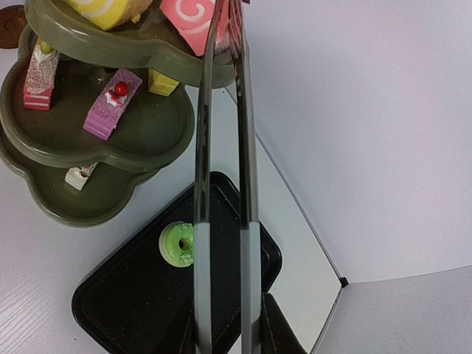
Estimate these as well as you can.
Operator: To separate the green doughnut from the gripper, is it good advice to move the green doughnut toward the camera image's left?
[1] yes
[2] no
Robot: 1
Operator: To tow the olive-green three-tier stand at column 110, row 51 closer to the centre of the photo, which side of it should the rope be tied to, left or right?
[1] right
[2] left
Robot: 1
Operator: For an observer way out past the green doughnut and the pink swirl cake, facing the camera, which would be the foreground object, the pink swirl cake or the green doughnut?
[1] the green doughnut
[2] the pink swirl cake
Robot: 1
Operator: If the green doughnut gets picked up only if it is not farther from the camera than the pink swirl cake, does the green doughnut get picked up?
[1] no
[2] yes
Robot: 1
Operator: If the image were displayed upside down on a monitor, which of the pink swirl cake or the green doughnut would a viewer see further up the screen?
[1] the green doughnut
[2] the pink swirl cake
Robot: 1
